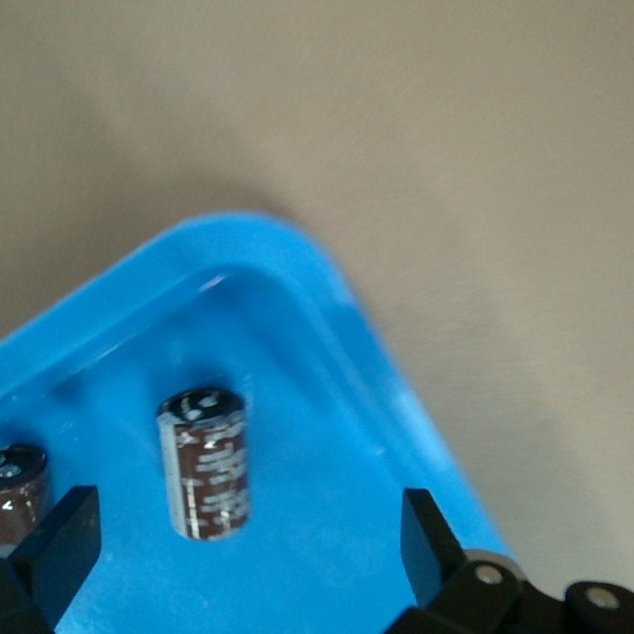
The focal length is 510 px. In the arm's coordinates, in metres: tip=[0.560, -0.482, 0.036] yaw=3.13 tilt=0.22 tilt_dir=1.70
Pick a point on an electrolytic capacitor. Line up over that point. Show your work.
Electrolytic capacitor: at (205, 462)
Spot straight below the gripper: (252, 470)
Error right in the picture: about -0.015 m
Error up in the picture: about 0.013 m
Picture right, in the arm's axes = (cos(yaw), sin(yaw)) = (cos(3.13), sin(3.13)) = (-1.000, 0.012)
Picture up, in the arm's axes = (-sin(yaw), cos(yaw)) = (-0.012, -1.000)
Move = error right * picture right + error up * picture up = -0.015 * (-1.000, 0.012) + 0.013 * (-0.012, -1.000) = (0.015, -0.013) m
Target = tip + move = (0.560, -0.482) + (0.015, -0.013) = (0.575, -0.495) m
Length of the move = sqrt(0.015^2 + (-0.013)^2) = 0.01985 m
Lined up before moving (within 0.02 m)? 0.01985 < 0.02, so yes
